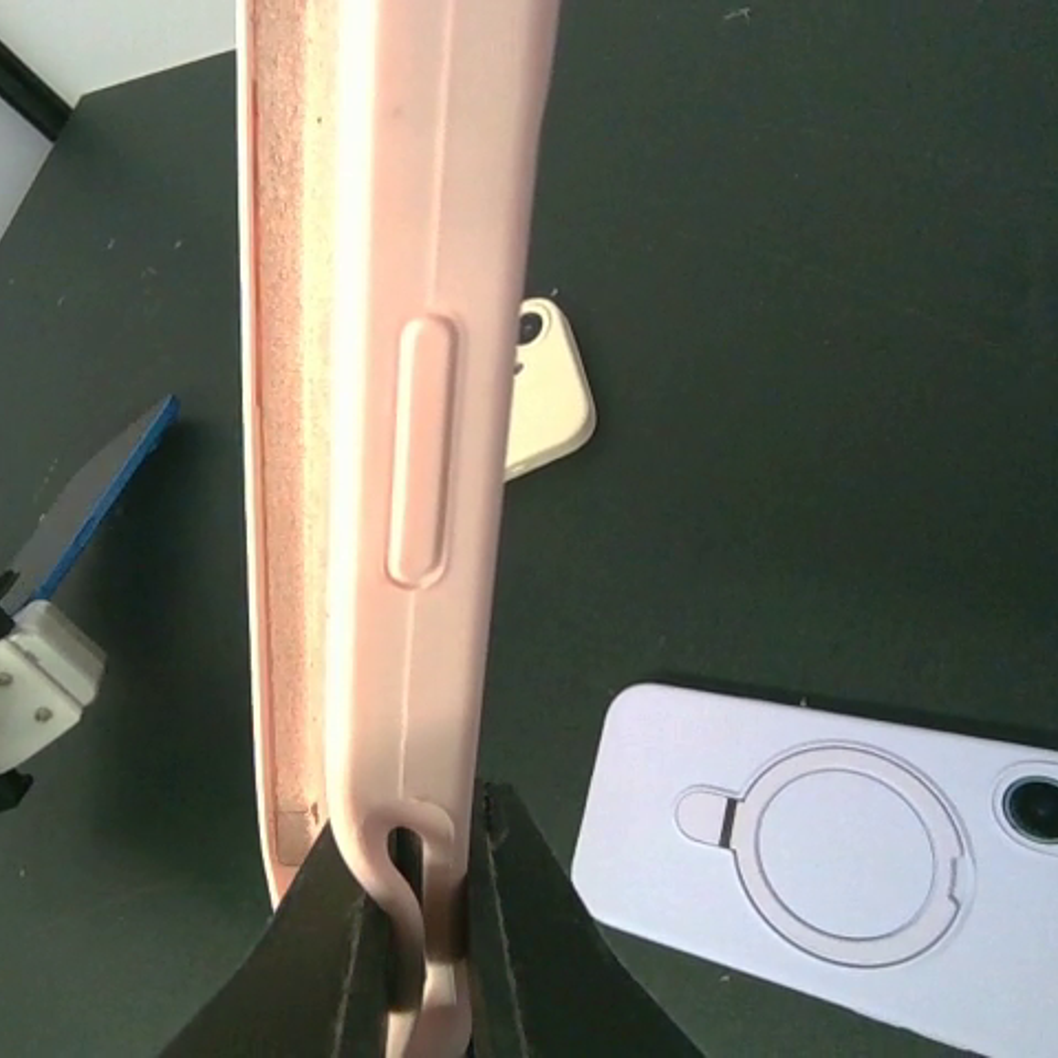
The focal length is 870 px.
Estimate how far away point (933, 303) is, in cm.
29.1
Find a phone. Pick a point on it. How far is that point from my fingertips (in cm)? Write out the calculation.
Where the fingertips would meet: at (426, 832), depth ≈ 9.6 cm
Phone: at (911, 876), depth ≈ 22.3 cm
Ahead = object depth - fingertip depth = 22.3 - 9.6 = 12.7 cm
Right of the fingertips ≈ 13.0 cm
Down from the fingertips ≈ 5.7 cm
Straight-line distance = √(ahead² + right² + down²) = √(12.7² + 13.0² + 5.7²) = 19.0 cm
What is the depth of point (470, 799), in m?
0.070
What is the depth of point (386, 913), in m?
0.069
